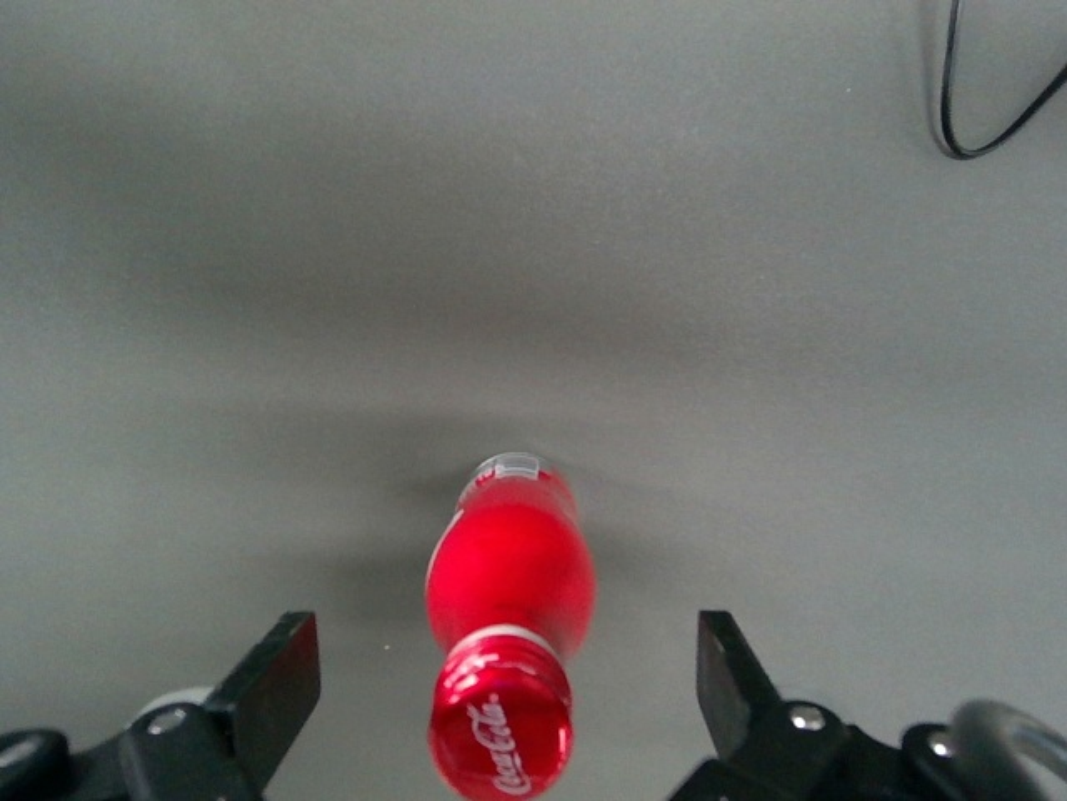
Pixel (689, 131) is 0.00 m above the tabletop.
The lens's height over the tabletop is 0.29 m.
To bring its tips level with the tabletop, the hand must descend 0.14 m.
